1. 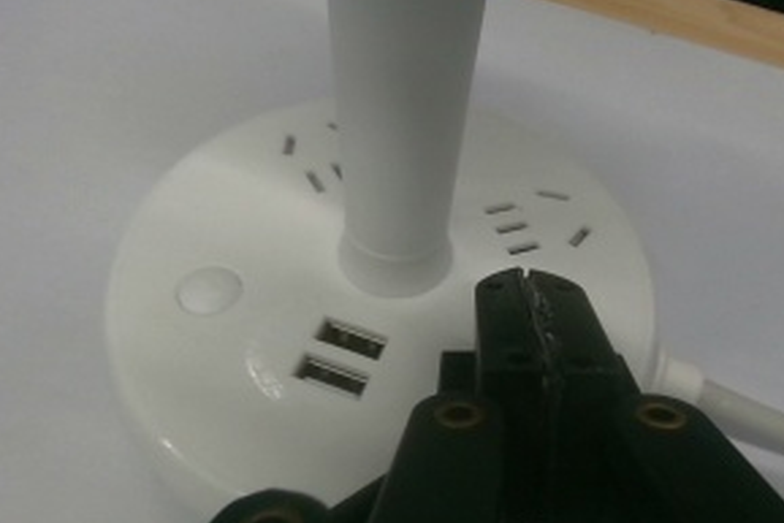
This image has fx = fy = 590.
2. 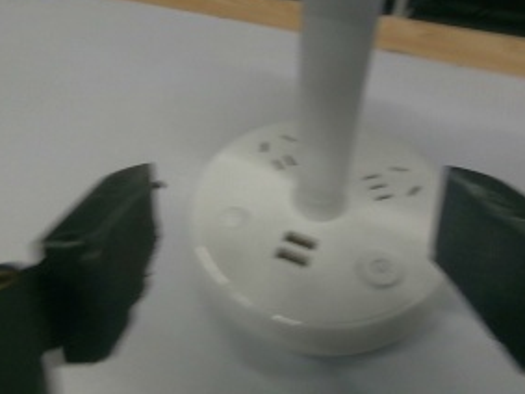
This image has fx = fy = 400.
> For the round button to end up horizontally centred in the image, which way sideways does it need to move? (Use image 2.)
left
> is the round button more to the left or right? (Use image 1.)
left
